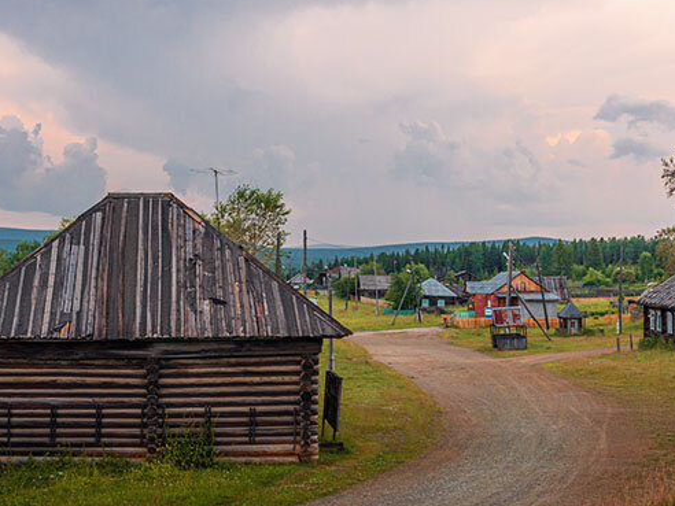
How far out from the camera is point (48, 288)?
762 inches

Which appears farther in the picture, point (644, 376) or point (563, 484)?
point (644, 376)

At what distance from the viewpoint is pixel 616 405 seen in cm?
2969

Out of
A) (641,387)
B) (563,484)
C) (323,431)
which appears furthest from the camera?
(641,387)

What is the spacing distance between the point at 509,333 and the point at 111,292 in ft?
131

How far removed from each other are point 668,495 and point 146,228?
13545mm

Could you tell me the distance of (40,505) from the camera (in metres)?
15.2

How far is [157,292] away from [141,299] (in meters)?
0.41

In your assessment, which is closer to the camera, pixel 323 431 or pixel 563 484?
pixel 563 484

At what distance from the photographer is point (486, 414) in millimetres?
27752

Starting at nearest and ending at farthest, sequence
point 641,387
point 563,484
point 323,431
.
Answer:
point 563,484
point 323,431
point 641,387

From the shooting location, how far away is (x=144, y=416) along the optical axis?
18.7 meters

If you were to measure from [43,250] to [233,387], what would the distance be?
19.5 feet

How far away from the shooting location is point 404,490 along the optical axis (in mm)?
17333

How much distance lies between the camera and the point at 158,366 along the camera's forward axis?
61.5 ft

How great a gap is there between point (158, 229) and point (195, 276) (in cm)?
199

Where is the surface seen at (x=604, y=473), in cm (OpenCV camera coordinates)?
(584, 484, 1889)

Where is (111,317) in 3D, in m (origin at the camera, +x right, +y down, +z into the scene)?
(-5.27, 1.50, 18.72)

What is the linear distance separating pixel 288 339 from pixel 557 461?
7.15 meters

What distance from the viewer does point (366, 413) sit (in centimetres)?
2767

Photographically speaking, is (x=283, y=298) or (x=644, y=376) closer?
(x=283, y=298)

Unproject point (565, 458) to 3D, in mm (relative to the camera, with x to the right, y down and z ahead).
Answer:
(5495, 4967, 20680)

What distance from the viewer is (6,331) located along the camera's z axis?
18277 mm
